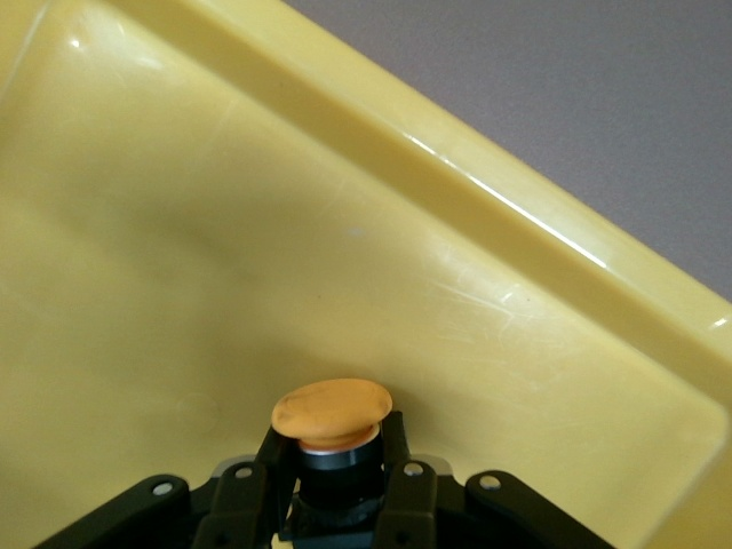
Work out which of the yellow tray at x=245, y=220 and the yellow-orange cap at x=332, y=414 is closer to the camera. the yellow-orange cap
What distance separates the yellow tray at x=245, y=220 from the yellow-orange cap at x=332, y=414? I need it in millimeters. 72 mm
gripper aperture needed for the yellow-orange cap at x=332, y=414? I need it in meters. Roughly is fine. 0.03 m
